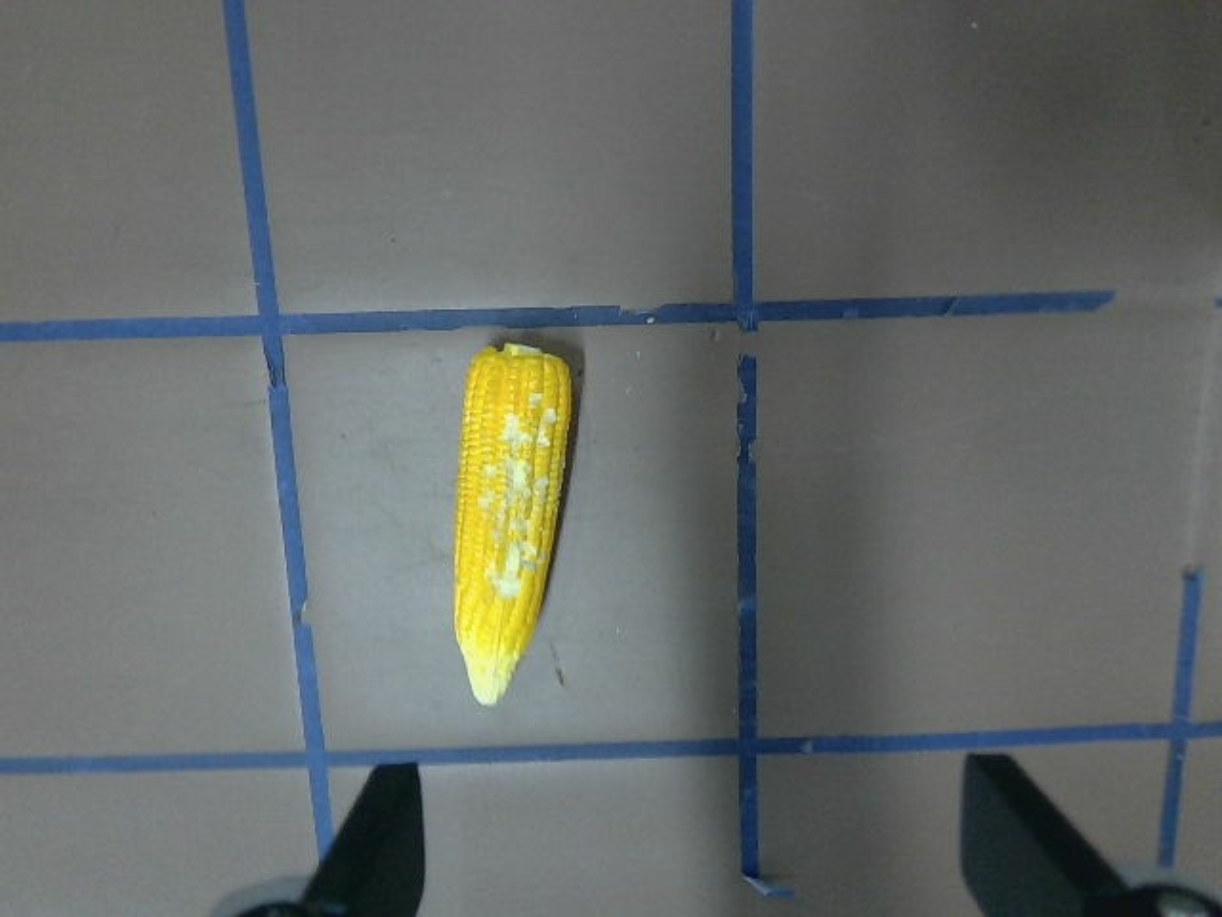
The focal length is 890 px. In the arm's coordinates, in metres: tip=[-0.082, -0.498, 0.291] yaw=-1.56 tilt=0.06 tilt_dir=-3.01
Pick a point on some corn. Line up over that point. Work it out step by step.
Corn: at (520, 390)
Where the gripper would land: (639, 472)
Error right in the picture ≈ -0.055 m
Error up in the picture ≈ 0.048 m
Picture right, in the arm's axes = (cos(yaw), sin(yaw)) = (cos(-1.56), sin(-1.56)) = (0.011, -1.000)
Picture up, in the arm's axes = (-sin(yaw), cos(yaw)) = (1.000, 0.011)
Move = error right × picture right + error up × picture up = -0.055 × (0.011, -1.000) + 0.048 × (1.000, 0.011) = (0.047, 0.056) m
New position = tip + move = (-0.082, -0.498) + (0.047, 0.056) = (-0.035, -0.442) m
Distance to move = √(0.047² + 0.056²) = 0.073 m
Lined up already (within 0.02 m)? 0.073 ≥ 0.02, so no
